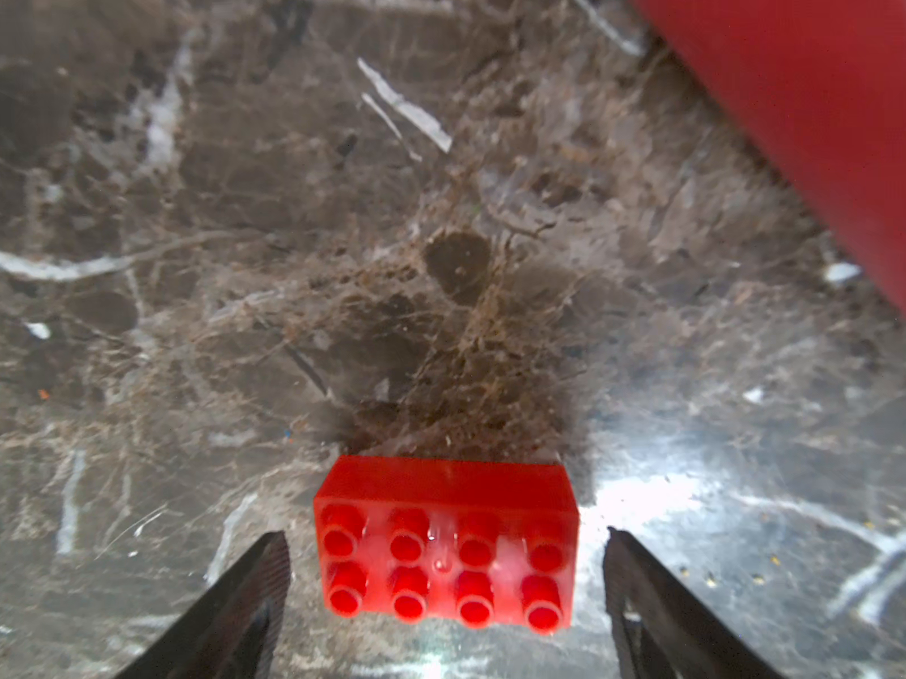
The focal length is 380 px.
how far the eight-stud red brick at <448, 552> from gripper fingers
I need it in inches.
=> about 0.2 in
